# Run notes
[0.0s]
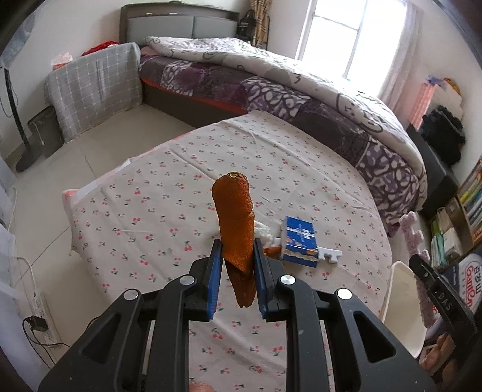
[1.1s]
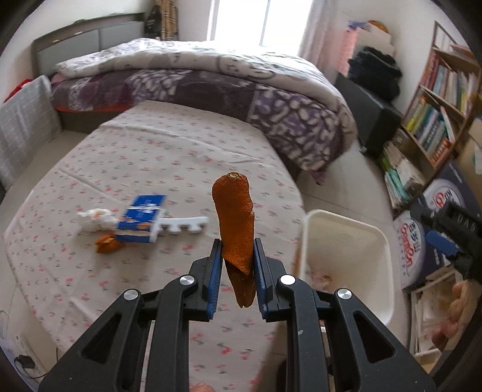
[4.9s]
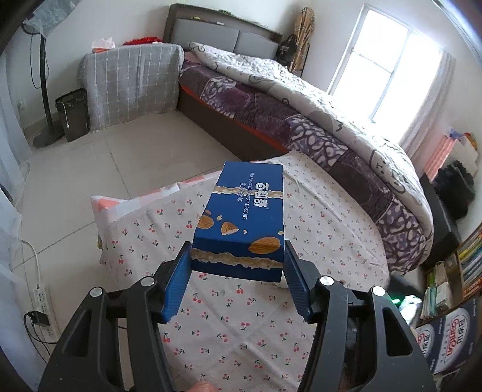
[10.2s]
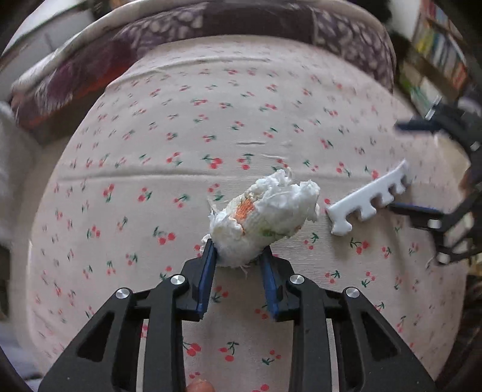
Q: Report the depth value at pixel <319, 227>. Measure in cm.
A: 13
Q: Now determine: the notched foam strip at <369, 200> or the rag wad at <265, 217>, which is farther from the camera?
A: notched foam strip
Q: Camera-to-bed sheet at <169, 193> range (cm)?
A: 15
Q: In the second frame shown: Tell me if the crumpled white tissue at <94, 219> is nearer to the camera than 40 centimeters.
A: Yes.
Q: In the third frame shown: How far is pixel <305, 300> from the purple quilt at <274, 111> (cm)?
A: 81
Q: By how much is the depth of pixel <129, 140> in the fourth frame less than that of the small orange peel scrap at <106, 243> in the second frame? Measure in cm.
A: 5
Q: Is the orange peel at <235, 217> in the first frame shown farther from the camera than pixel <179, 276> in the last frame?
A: Yes.
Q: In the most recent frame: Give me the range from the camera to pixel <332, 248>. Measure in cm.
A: 12
